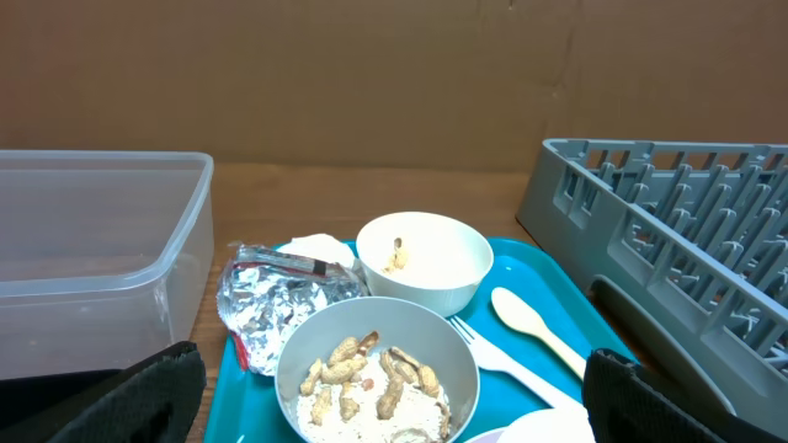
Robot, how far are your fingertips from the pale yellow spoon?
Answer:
approximately 0.269 meters
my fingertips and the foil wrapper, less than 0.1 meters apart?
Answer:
nope
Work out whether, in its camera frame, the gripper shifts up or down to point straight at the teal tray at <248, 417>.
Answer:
down
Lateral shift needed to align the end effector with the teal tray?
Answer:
left by 0.092 meters
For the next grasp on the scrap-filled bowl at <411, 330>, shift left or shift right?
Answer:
right
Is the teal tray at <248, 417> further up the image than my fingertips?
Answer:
nope
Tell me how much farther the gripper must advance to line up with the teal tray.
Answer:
approximately 0.100 meters
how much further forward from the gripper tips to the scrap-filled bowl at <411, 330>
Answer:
approximately 0.152 meters
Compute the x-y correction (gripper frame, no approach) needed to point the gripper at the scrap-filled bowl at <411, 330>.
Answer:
right by 0.012 meters, down by 0.122 meters
